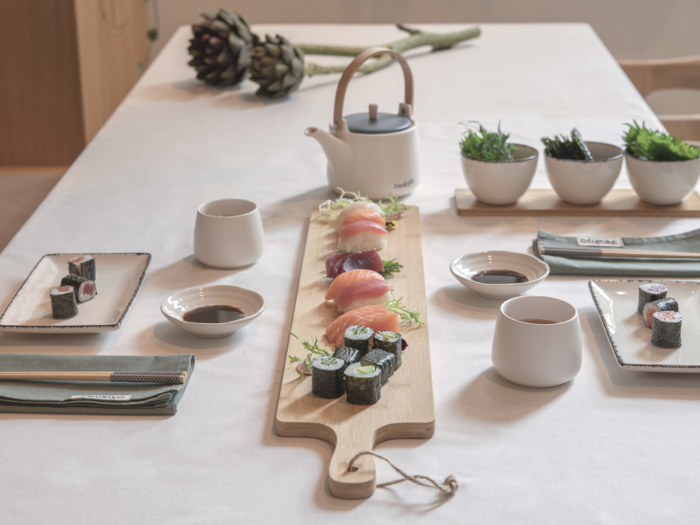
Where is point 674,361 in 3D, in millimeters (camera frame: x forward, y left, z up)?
(892, -402, -123)

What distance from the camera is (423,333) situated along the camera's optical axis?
0.98 meters

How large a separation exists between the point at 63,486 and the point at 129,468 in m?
0.06

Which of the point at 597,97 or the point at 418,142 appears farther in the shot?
the point at 597,97

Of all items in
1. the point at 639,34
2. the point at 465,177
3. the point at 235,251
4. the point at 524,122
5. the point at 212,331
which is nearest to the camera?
the point at 212,331

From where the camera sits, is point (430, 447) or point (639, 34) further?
point (639, 34)

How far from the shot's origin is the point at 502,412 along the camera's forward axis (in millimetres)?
837

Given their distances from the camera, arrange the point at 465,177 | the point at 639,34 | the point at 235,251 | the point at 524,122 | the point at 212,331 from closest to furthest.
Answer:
the point at 212,331 → the point at 235,251 → the point at 465,177 → the point at 524,122 → the point at 639,34

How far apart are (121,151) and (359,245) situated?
843mm

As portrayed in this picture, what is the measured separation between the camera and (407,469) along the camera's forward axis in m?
0.75

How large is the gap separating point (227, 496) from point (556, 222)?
35.0 inches

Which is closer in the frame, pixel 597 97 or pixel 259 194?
pixel 259 194

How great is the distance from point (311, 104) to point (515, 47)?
38.0 inches

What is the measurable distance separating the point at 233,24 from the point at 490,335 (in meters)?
1.51

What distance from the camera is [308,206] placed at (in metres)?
1.47

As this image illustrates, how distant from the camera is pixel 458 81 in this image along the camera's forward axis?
2.27 m

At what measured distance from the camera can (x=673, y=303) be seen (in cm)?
97

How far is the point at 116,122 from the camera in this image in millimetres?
1984

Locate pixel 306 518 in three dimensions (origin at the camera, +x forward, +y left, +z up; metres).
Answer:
(0.69, 0.04, -0.24)

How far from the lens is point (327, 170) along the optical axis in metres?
1.49

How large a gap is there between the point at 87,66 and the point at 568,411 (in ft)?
10.2

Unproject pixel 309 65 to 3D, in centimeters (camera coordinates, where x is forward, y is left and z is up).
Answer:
(222, 12, 60)

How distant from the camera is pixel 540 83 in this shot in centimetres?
223
